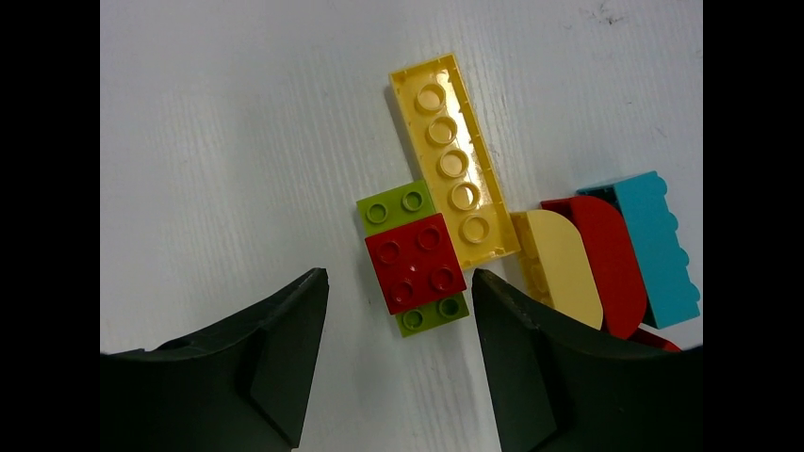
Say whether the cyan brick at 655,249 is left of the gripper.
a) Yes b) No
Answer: b
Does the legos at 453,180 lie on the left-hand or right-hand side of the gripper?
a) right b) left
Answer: a
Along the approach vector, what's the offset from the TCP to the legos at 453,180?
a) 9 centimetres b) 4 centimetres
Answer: b
